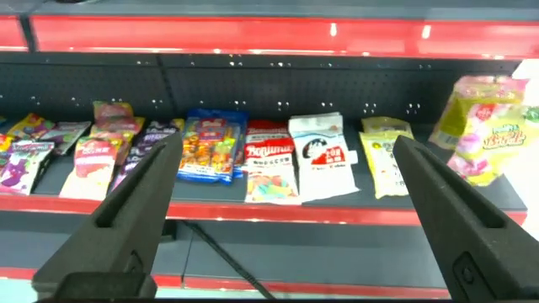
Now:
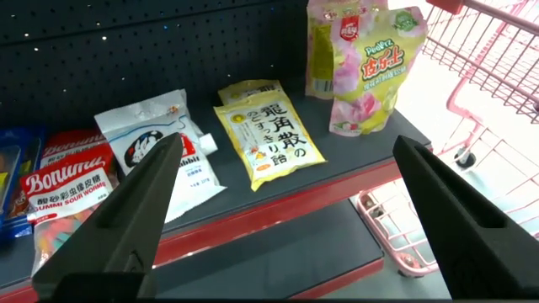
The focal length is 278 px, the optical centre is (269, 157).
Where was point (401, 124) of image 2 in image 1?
[505, 187]
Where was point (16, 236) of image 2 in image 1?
[236, 176]
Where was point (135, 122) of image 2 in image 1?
[310, 129]
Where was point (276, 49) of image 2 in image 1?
[416, 101]
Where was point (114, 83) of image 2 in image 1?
[300, 99]
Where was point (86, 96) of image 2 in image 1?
[280, 102]
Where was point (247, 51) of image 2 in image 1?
[394, 98]
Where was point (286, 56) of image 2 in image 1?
[422, 107]
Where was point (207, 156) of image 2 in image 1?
[351, 165]
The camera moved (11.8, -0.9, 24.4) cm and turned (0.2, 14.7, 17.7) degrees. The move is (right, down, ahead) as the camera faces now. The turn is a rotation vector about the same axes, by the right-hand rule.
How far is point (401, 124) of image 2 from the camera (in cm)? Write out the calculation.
Same point in image 1: (505, 187)
Lens distortion: small
Corrected for the turn = (505, 187) rotated by (-0.2, -14.7, -17.7) degrees = (402, 131)
Shift in y = 131 - 124 = 7 px, too small to triangulate
Estimated depth ≈ 52.4 cm
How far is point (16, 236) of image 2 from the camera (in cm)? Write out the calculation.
Same point in image 1: (236, 176)
Lens distortion: small
Corrected for the turn = (236, 176) rotated by (-0.2, -14.7, -17.7) degrees = (169, 199)
Shift in x = 169 - 16 = 153 px
Pixels from centre = 169 - 269 = -100 px
Depth = (focal length × move right - pixels from centre × move ahead) / shift = (278 × 11.8 - (-100) × 24.4) / 153 = (3280.4 - (-2440)) / 153 = 5720.4 / 153 = 37.4 cm
